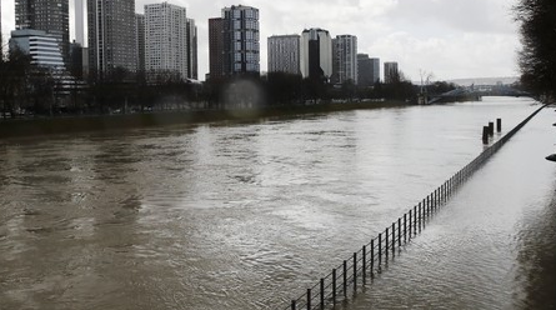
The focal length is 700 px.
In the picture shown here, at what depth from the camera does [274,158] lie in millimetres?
51334

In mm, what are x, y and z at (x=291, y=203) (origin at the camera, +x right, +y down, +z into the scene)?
(608, 2115, 30801)

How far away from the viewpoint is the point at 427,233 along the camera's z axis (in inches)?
932

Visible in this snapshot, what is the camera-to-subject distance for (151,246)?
74.2ft

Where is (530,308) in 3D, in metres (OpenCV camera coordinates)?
(5.59, 3.39, 15.33)

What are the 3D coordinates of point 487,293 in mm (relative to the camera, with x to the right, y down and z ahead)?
(5032, 3312, 16629)

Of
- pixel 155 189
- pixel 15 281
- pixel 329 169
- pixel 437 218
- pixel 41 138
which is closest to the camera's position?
pixel 15 281

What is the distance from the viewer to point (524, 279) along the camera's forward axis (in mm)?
17766

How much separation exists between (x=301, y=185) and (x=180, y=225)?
11466 millimetres

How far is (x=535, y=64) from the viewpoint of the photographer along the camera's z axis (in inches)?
1918

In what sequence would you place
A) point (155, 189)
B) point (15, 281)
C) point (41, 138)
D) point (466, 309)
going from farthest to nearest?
point (41, 138) > point (155, 189) > point (15, 281) > point (466, 309)

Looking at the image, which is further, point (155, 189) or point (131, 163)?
point (131, 163)

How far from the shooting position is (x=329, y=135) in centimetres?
7727

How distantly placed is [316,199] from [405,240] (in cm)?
958

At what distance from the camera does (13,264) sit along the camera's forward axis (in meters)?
20.7

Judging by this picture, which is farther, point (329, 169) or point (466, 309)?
point (329, 169)

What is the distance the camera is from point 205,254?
2152cm

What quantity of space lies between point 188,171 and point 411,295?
2836 cm

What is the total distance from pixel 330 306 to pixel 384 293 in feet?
5.51

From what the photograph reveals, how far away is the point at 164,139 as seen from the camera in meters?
74.0

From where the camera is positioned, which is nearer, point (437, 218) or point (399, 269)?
point (399, 269)

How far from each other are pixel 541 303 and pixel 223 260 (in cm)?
910

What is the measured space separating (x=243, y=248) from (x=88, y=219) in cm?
833
